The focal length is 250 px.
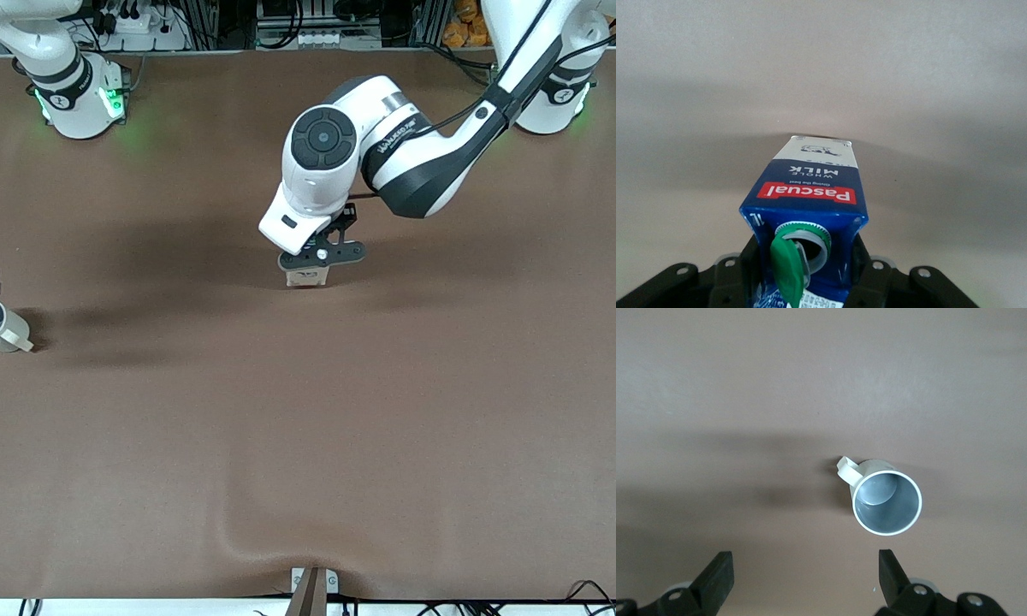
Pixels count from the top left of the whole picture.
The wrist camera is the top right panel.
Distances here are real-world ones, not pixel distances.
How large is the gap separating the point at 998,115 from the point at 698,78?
1.318ft

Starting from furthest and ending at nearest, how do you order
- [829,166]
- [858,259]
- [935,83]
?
1. [935,83]
2. [829,166]
3. [858,259]

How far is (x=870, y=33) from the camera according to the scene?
29.9cm

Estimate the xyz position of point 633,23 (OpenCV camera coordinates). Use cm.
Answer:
(-22.0, -15.6, 28.8)

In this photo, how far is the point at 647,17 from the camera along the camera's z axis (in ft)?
0.940

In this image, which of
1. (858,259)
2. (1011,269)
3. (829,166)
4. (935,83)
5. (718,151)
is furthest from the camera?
(1011,269)

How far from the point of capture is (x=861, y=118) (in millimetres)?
335

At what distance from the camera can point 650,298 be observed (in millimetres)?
90

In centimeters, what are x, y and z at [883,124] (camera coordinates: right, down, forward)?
(8.2, -4.4, 33.9)

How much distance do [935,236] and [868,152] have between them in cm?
19.1

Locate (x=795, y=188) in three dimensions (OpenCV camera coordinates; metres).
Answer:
(-0.017, 0.019, 0.151)

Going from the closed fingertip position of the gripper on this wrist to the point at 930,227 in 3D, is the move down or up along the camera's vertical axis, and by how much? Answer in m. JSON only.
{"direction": "down", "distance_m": 0.052}

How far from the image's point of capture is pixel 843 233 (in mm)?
133

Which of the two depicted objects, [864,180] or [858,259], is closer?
[858,259]

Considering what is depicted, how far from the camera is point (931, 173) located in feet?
1.202

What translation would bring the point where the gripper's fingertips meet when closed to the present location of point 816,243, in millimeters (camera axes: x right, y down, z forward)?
(6, -17, -34)

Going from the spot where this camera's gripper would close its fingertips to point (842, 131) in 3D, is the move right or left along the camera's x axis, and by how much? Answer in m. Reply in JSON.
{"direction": "right", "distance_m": 0.036}

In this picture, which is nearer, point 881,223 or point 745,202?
point 745,202

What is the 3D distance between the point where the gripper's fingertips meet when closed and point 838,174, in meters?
0.057

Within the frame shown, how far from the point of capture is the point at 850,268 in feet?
0.440

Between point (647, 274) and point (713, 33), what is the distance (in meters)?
0.401

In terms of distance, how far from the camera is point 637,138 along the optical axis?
334mm

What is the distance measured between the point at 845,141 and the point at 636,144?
286 mm

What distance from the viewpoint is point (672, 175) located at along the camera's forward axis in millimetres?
354

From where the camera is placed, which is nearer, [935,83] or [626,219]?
[935,83]

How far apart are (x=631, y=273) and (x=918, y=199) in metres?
0.484

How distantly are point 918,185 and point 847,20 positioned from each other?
0.247m
